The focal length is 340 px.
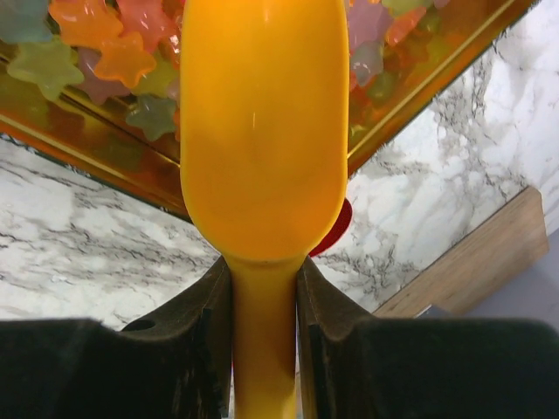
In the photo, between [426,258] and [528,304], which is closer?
[426,258]

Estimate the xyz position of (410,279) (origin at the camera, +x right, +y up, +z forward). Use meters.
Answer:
(0.152, -0.080, 0.403)

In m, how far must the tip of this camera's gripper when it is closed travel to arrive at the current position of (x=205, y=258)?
0.098

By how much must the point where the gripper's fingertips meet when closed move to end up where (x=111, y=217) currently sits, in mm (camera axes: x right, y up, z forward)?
(-86, 16, 35)

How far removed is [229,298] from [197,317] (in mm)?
30

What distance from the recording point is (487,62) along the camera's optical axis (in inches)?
8.79

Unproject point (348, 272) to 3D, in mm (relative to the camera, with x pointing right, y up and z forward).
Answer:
(63, -59, 330)

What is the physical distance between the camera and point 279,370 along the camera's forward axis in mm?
116

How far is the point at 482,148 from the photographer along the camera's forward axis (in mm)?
287

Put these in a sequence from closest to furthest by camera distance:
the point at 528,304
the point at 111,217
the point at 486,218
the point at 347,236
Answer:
the point at 111,217
the point at 347,236
the point at 486,218
the point at 528,304

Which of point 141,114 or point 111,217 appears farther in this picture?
point 111,217

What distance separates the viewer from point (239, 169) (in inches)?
4.49

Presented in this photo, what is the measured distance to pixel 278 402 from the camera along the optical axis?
0.117 m

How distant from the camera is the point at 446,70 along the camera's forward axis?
0.495 ft

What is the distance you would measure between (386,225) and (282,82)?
0.220 meters

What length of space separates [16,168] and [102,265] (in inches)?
2.98

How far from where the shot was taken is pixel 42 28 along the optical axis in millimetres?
111

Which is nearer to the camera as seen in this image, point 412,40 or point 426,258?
point 412,40

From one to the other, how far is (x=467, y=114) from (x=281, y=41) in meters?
0.197

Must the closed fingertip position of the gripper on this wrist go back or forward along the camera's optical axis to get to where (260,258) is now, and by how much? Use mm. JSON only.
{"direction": "back", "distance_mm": 35}

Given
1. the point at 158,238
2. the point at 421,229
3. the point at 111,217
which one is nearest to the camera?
the point at 111,217

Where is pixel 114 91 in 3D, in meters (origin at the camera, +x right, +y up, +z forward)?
(-0.065, 0.047, 0.131)

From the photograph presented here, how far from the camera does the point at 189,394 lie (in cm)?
6.4

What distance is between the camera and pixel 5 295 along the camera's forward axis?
0.188 meters

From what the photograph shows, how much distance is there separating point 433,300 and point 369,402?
462 mm

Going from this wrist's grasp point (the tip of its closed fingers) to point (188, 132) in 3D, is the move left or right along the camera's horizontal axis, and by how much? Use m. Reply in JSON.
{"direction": "left", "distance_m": 0.025}

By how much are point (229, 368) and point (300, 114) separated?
0.086 metres
